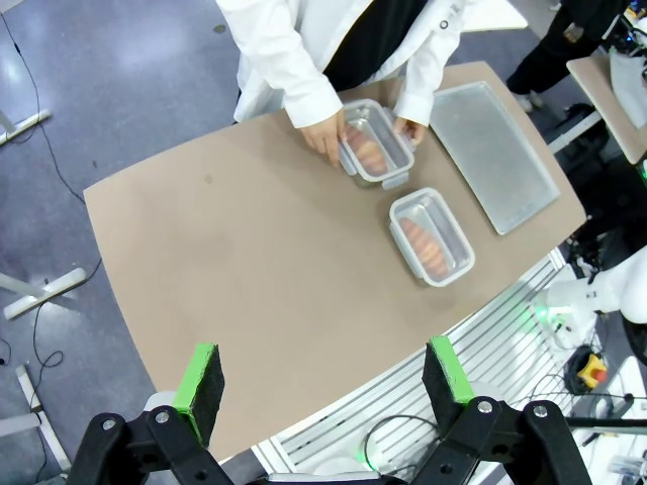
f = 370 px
Could you estimate how far the point at x=69, y=79 is from the camera?

160 centimetres

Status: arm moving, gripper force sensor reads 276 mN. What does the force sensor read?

276 mN

Can you tell how far the point at x=612, y=226 is from the camera?

175 centimetres

Find the depth of the point at x=47, y=409.

118 centimetres

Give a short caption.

Person arranging containers on a brown table

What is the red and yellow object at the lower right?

an emergency stop button

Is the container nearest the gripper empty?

No, it has reddish-brown food-like items in it.

how far away is the point near x=492, y=152 from the camera in this shot

89 centimetres

